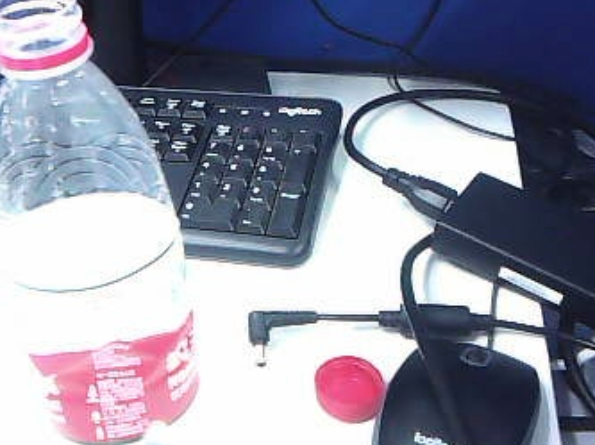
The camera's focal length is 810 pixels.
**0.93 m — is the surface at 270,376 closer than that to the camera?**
yes

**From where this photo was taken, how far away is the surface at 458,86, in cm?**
66.1

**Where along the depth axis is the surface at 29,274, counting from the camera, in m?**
0.293

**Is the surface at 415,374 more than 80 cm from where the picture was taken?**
no

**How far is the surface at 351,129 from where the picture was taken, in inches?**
22.8

